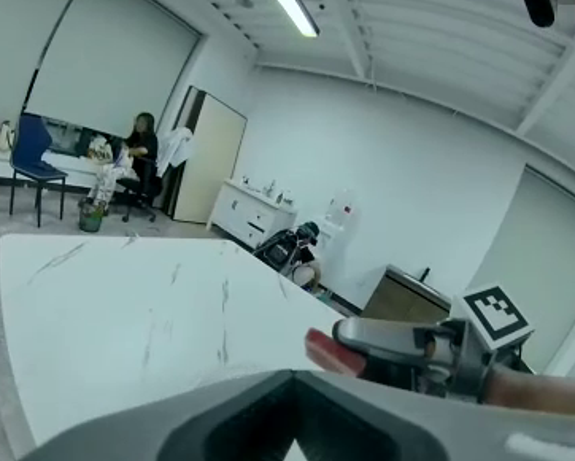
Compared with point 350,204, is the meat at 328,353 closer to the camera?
Yep
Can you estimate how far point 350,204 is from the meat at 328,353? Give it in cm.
274 centimeters
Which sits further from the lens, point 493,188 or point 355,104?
Point 355,104
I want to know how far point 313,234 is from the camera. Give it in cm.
233 centimeters
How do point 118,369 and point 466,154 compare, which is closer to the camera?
Point 118,369
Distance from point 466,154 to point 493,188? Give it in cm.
49 centimeters
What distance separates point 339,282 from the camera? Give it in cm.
300 centimeters
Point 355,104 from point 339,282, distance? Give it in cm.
237 centimeters
